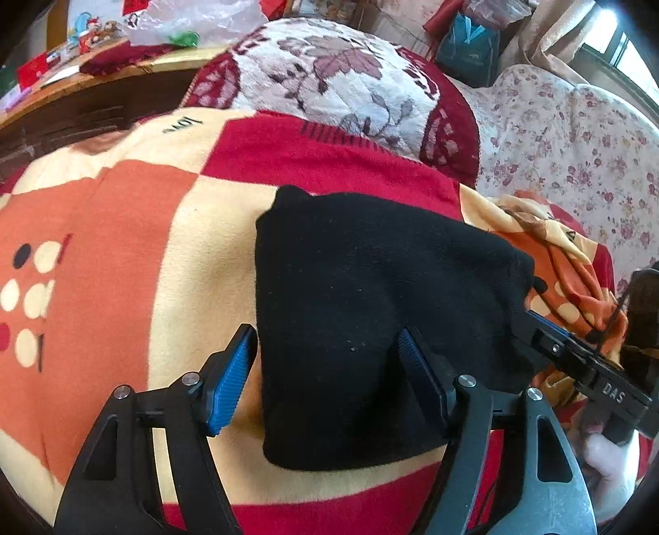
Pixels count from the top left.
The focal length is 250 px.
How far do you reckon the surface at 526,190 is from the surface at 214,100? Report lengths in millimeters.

552 mm

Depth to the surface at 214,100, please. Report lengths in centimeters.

27.3 cm

